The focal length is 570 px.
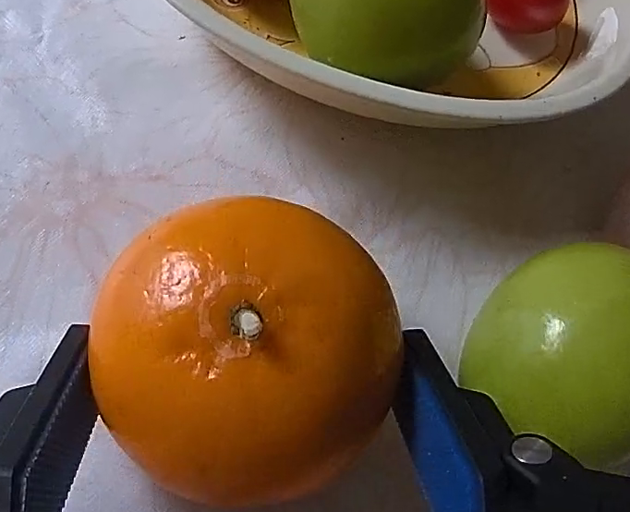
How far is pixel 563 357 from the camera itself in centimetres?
10.4

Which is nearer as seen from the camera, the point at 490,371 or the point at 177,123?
the point at 490,371

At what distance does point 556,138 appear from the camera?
17.8 centimetres

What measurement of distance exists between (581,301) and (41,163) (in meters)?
0.139

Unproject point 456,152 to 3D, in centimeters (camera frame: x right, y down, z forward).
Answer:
(4.4, -3.0, 16.8)

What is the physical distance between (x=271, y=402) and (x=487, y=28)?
15.6 centimetres

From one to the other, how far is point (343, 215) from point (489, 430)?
7.9cm

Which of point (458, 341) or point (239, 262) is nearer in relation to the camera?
point (239, 262)

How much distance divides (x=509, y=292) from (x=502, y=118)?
43mm

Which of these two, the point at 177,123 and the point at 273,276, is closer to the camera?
the point at 273,276

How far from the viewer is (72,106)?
0.150m

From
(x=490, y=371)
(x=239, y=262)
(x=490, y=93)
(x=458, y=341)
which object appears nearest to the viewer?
(x=239, y=262)

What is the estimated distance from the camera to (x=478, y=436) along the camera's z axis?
0.282 ft

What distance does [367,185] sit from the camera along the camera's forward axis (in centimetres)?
15.8

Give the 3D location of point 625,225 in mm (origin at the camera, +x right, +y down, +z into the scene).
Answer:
(87, -6, 142)

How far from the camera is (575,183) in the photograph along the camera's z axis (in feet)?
0.566

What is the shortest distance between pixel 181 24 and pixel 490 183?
0.358 feet

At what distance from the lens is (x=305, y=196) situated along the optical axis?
15.3cm

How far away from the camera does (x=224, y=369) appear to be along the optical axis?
0.283ft

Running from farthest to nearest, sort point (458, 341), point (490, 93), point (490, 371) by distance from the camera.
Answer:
point (490, 93)
point (458, 341)
point (490, 371)

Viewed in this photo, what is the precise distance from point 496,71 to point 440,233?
0.207ft

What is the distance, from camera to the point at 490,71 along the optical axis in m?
0.176

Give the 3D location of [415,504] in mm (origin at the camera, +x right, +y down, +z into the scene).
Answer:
(26, 61, 129)
